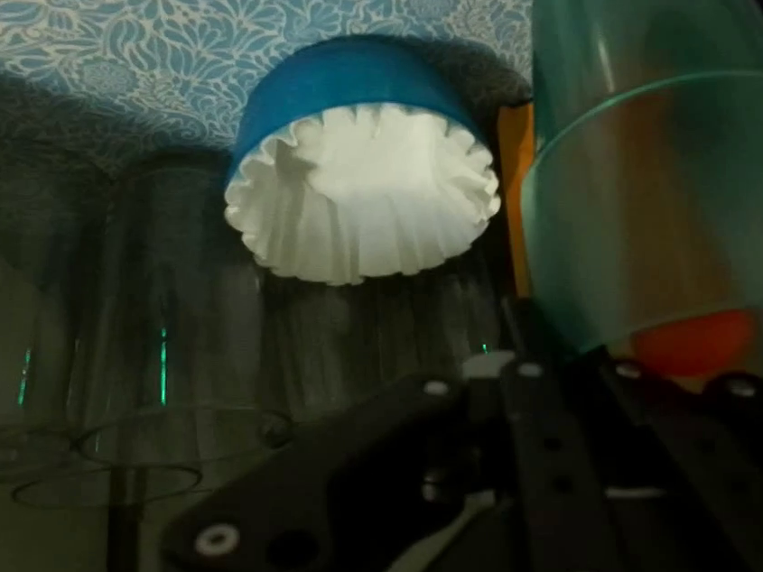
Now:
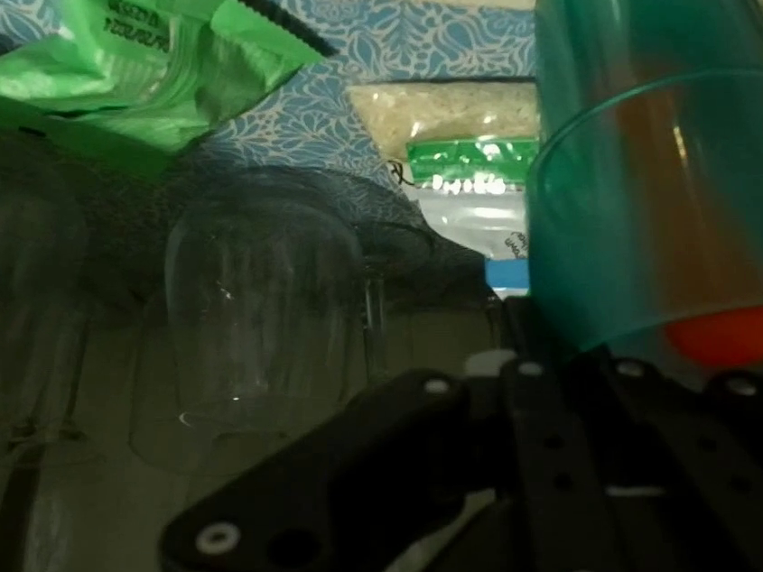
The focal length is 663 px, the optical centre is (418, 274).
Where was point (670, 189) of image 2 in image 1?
moved
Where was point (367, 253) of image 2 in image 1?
out of view
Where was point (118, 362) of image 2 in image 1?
out of view
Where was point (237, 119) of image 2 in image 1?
out of view
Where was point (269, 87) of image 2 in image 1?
out of view
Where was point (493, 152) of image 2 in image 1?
out of view
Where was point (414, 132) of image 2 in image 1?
out of view
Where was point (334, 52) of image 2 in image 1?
out of view
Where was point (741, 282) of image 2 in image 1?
moved
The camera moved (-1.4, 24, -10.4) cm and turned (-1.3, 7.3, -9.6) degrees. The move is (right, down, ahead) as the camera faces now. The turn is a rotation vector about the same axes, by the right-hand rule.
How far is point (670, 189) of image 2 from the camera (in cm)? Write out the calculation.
In image 1: it moved, so can't triangulate
Depth by eye ≈ 13.7 cm
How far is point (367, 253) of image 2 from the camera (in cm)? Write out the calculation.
In image 1: out of view, so can't triangulate
Depth by eye ≈ 39.2 cm
